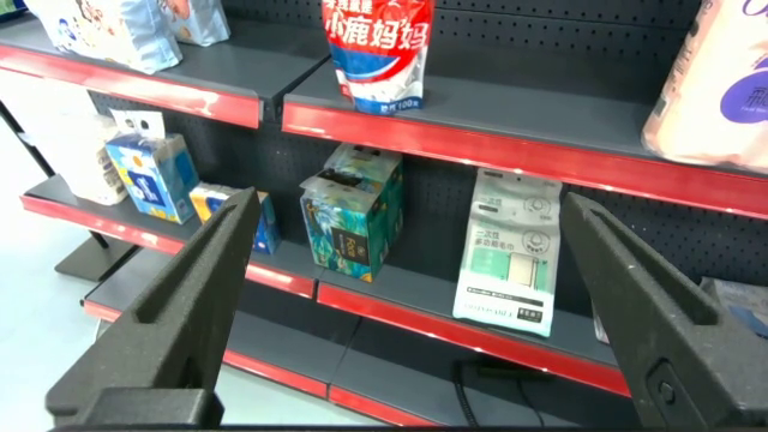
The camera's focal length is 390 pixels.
### Would the test x < width / 2 evaluate to true for the white pack?
[A] yes
[B] no
B

### Which way should the white pack slide to reach the nearer side edge of the photo, left or right?
[A] right
[B] left
A

### In an upside-down mirrored copy of this picture, flipped only top to bottom, which half holds the teal box located at <153, 161>: left or right?
[A] right
[B] left
B

